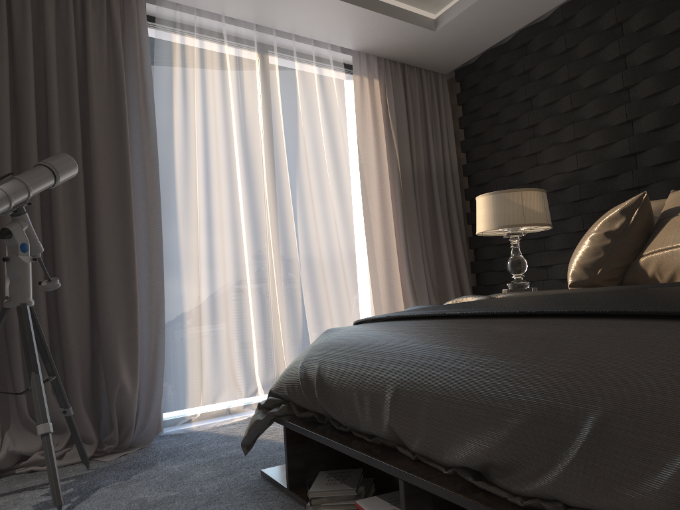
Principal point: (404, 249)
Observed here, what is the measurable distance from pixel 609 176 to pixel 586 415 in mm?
2835

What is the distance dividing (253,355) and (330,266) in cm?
84

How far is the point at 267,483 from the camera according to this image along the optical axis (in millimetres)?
2206

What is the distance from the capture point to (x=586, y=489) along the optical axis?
3.10 feet

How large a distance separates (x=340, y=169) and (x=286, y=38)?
952mm

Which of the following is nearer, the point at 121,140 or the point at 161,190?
the point at 121,140

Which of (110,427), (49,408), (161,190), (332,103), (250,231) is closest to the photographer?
(49,408)

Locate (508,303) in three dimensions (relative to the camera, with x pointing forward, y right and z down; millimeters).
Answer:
(1680, 299, 157)

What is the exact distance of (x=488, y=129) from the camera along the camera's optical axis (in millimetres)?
4550

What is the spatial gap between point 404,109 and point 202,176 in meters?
1.71

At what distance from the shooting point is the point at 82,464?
8.85 ft

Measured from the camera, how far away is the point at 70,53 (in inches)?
120

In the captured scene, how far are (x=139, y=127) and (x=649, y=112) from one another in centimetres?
287

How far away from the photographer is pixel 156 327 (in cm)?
315

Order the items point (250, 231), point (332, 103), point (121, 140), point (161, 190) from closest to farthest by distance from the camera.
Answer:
point (121, 140) < point (161, 190) < point (250, 231) < point (332, 103)

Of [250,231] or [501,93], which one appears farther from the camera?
[501,93]

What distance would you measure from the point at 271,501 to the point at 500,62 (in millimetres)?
3482

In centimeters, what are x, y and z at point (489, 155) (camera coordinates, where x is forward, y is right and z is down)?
(452, 66, -72)

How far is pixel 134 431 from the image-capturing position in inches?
119

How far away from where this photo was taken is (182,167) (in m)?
3.44

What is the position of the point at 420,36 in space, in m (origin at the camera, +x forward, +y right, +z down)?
(4.17, 0.11, -1.52)

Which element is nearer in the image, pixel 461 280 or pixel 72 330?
pixel 72 330

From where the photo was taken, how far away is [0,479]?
8.35 feet
